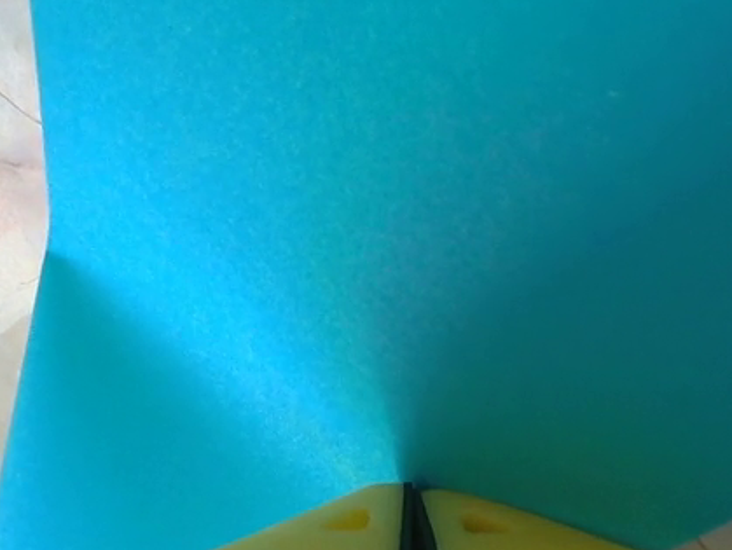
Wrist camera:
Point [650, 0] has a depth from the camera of 4.5 centimetres.
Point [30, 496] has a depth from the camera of 14.3 centimetres.
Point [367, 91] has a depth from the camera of 6.3 centimetres.
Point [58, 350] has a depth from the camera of 12.1 centimetres.
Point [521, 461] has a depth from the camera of 7.5 centimetres.
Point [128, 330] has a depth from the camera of 10.7 centimetres.
